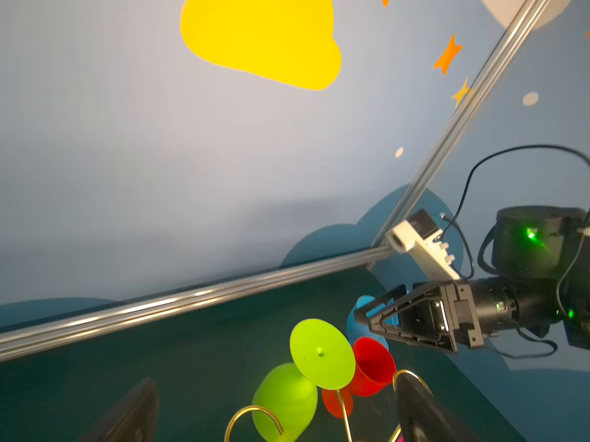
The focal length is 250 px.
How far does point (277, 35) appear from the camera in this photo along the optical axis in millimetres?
359

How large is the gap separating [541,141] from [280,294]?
27.50 inches

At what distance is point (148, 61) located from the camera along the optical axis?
0.29 metres

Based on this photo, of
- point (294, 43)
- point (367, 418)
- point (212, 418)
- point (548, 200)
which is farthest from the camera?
point (548, 200)

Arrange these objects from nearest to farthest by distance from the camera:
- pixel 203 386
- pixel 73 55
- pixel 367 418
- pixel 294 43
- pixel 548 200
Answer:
pixel 73 55
pixel 294 43
pixel 203 386
pixel 367 418
pixel 548 200

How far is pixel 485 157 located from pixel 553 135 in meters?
0.12

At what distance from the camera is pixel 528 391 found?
0.66 metres

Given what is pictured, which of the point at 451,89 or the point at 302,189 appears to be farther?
the point at 451,89

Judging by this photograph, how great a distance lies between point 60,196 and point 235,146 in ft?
0.81

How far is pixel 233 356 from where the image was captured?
0.52 meters

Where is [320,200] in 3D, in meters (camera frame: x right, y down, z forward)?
(0.059, -0.042, 0.631)

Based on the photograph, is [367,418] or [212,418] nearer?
[212,418]

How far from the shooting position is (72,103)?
0.27 metres

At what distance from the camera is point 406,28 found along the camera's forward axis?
476 millimetres

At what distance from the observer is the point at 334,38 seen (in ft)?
1.34

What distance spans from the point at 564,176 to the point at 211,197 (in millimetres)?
748

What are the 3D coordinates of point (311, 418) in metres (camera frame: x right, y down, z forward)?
(0.020, 0.233, 0.296)

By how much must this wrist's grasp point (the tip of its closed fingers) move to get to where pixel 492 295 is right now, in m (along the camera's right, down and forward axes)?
(0.213, 0.015, 0.183)

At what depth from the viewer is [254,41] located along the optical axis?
0.35 meters

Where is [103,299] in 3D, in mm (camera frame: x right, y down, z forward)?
(-362, 138, 429)

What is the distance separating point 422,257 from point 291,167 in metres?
0.30

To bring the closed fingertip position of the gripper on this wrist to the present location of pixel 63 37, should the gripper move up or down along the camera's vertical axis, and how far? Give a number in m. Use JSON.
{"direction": "up", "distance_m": 0.226}

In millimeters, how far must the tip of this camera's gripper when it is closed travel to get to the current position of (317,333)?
203

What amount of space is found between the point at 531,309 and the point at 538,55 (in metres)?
0.62

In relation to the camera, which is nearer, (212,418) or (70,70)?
(70,70)

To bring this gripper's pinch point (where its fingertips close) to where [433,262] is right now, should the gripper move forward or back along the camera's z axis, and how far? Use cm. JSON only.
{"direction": "forward", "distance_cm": 20.8}

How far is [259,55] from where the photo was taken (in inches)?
14.16
